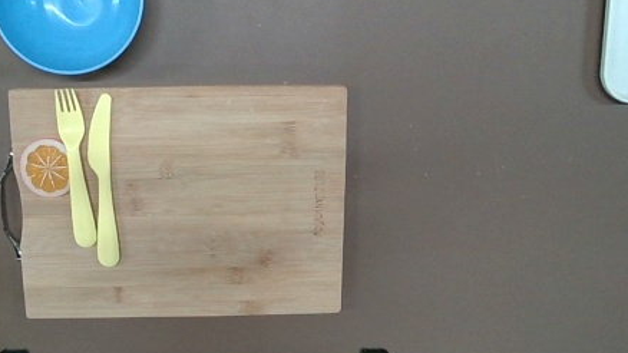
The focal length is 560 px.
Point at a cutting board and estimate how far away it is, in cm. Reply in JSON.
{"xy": [182, 200], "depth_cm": 55.7}
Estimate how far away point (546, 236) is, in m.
0.590
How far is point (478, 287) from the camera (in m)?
0.597
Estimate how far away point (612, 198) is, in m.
0.585
